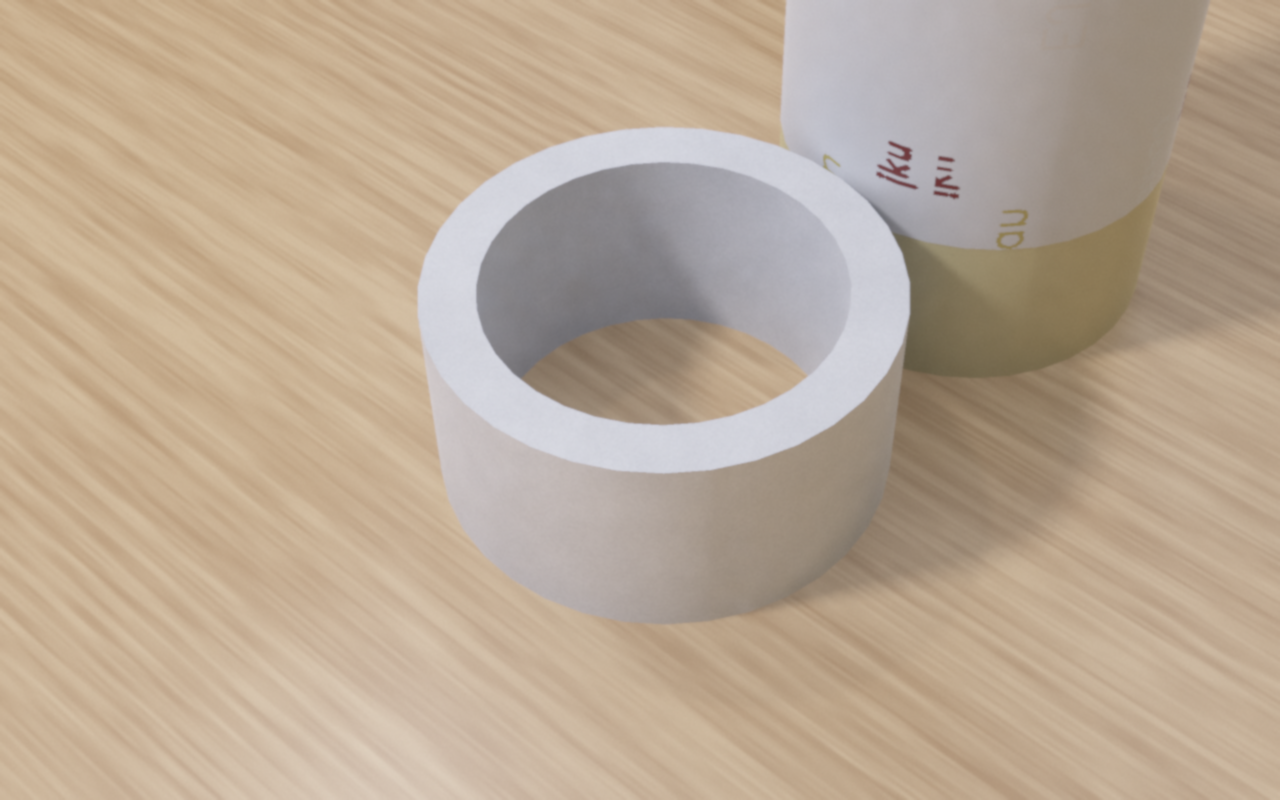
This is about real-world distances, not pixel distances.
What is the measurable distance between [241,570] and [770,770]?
0.119 m

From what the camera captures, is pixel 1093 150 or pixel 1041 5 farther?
pixel 1093 150

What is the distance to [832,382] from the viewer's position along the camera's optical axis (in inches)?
13.73

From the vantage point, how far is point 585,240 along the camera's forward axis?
0.405 metres

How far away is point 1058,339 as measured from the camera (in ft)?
1.346

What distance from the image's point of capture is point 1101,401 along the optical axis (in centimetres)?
40.9

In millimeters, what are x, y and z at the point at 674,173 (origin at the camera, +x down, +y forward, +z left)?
(-49, 395, -8)

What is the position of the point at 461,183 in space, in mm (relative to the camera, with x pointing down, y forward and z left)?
(-55, 463, 45)

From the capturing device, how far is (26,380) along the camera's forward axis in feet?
1.374

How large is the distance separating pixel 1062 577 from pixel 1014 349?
0.058 m

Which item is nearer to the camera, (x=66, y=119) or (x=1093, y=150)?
(x=1093, y=150)

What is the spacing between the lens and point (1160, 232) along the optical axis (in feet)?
1.462

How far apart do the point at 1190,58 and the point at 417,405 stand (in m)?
0.182

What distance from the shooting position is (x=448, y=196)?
1.507 feet

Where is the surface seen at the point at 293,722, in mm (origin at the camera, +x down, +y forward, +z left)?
(63, 356, 68)

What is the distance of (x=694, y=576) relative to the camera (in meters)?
0.359

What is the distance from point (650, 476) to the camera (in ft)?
1.100

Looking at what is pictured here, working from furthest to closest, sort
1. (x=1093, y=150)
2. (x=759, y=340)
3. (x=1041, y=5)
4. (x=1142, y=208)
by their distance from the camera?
(x=759, y=340) > (x=1142, y=208) > (x=1093, y=150) > (x=1041, y=5)

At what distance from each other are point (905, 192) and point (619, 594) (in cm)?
10.3

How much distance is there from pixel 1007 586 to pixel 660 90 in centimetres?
17.9

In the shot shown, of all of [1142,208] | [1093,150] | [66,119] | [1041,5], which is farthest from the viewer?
[66,119]

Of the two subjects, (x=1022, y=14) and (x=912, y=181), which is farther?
(x=912, y=181)

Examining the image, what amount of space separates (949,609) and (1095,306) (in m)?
0.084
